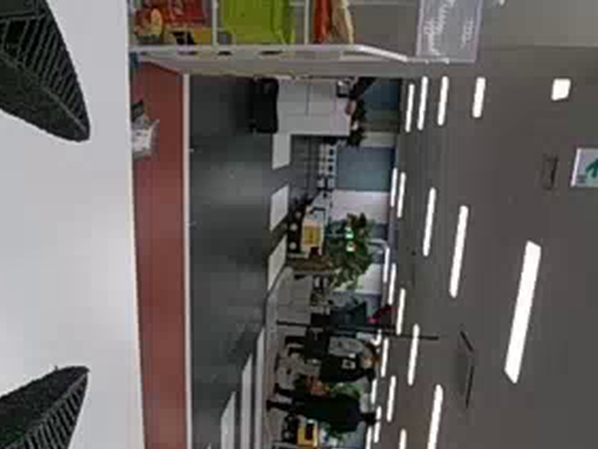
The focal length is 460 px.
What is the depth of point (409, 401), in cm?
694.1
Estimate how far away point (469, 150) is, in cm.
601.6
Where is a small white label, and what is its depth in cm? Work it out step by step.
Position in the image: (594, 175)
Opposite edges: (594, 185), (596, 149)
Apparent span = sqrt((596 - 594)**2 + (185 - 149)**2) = 36 px
True span ~ 21.1 cm
Depth = focal length * true span / apparent span = 460 * 21.1 / 36 = 269.6 cm
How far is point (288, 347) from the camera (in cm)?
697.8
